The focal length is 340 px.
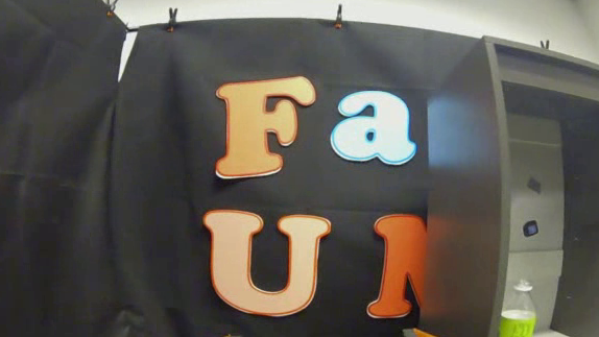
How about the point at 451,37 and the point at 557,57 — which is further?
the point at 451,37

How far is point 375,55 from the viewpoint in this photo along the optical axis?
3.202 feet

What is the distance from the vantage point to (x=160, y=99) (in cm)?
94.2

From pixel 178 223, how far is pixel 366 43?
84.6 centimetres

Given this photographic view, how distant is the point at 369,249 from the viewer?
81.9 cm

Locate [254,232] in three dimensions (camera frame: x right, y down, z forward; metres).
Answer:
(-0.121, 0.188, 0.854)

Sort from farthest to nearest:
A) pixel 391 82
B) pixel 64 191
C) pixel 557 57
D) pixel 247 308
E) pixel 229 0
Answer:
pixel 229 0 > pixel 391 82 > pixel 247 308 > pixel 64 191 > pixel 557 57

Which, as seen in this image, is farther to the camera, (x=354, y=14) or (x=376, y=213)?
(x=354, y=14)

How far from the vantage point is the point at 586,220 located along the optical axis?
0.54 metres

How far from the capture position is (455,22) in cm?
139.5

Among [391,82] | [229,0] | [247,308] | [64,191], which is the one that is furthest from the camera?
[229,0]

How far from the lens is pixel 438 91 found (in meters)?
0.67

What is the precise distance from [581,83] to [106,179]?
3.808 ft

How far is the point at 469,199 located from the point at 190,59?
36.18 inches

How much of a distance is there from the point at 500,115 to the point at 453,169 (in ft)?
0.62

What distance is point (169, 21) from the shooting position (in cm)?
101.8

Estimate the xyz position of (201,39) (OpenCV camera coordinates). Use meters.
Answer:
(-0.331, -0.494, 1.011)

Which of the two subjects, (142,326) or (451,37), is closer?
(142,326)

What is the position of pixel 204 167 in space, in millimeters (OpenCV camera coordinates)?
(-267, -5, 904)

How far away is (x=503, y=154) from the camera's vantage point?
0.39 meters

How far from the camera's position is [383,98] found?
93.1 cm

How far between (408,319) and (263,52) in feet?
3.21

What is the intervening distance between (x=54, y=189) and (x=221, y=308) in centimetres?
56.3
